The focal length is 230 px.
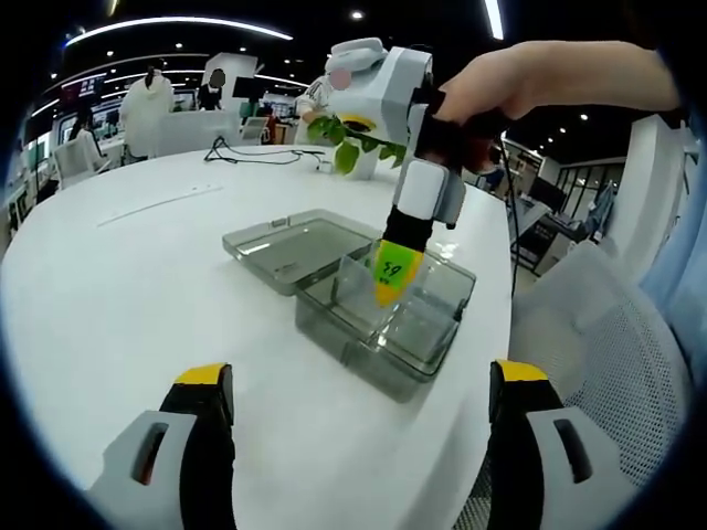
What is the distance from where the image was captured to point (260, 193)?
0.43 meters

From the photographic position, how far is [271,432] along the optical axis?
0.355 feet

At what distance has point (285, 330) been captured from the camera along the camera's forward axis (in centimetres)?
18.1

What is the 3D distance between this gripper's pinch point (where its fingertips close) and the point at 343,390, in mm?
48

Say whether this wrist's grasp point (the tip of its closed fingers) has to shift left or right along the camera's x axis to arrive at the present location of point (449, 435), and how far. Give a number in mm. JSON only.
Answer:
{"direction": "right", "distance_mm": 62}

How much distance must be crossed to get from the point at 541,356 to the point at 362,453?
0.822 ft

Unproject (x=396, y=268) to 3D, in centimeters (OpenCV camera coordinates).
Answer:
(2.4, 0.3, 14.7)

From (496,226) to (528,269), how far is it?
7.940 ft

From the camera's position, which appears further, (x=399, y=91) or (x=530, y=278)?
(x=530, y=278)

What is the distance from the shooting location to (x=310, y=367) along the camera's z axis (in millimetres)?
158

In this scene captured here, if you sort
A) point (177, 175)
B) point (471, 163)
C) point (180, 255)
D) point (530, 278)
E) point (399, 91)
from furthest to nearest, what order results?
1. point (530, 278)
2. point (177, 175)
3. point (180, 255)
4. point (471, 163)
5. point (399, 91)

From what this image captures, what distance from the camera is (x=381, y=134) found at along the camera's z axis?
16.1cm

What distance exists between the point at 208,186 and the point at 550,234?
10.171ft

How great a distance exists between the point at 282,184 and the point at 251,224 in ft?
0.74

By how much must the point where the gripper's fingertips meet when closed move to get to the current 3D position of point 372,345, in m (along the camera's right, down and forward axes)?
(0.005, -0.009, 0.021)

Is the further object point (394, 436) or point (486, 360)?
point (486, 360)

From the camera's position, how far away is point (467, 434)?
12.7 cm

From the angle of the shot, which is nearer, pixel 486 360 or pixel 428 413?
pixel 428 413

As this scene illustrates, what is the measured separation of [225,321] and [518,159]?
5963 mm

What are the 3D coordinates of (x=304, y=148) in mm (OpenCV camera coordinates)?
(-284, -598, 1085)

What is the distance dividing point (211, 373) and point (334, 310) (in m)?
0.14

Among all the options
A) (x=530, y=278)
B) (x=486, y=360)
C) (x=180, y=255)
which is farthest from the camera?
(x=530, y=278)

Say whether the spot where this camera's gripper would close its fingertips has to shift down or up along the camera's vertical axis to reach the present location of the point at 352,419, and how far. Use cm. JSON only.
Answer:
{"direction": "down", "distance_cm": 4.5}

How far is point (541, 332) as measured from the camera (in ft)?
0.78

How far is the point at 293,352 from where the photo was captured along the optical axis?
0.542 feet

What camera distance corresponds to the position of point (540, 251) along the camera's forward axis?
7.277 feet

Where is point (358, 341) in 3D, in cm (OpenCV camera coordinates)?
(0.0, 4.9, 14.0)
